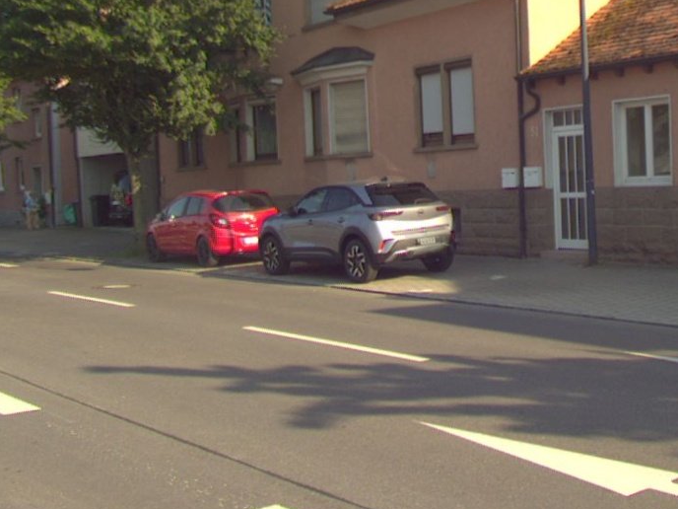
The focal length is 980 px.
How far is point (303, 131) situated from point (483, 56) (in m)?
6.49

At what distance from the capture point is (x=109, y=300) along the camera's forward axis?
49.2 feet

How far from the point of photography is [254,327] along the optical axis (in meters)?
11.3

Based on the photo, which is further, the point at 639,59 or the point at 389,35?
the point at 389,35

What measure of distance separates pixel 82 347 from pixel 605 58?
29.1 ft

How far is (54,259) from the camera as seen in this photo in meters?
25.7

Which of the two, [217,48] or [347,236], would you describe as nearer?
[347,236]

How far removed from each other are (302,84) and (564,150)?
7.96 m

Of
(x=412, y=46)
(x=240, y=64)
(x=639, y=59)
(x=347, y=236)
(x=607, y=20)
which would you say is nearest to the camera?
(x=639, y=59)

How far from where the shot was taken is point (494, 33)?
17081 mm

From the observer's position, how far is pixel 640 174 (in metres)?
15.6

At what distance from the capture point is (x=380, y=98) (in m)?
20.2

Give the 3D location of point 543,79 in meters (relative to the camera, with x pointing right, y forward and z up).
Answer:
(3.38, 15.89, 2.82)

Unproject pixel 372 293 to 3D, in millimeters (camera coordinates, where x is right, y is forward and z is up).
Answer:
(504, 14394, -540)

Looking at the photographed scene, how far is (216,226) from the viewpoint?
63.3 feet

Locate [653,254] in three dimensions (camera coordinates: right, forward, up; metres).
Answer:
(4.76, 14.44, -0.02)

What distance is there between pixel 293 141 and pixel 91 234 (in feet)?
44.6

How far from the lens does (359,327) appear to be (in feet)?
35.5

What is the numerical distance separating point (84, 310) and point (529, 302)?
583cm

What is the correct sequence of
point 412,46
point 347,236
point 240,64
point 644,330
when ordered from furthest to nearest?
1. point 240,64
2. point 412,46
3. point 347,236
4. point 644,330

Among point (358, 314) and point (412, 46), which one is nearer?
point (358, 314)

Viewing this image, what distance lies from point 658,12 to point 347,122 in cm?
768

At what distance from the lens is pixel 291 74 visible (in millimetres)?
23034
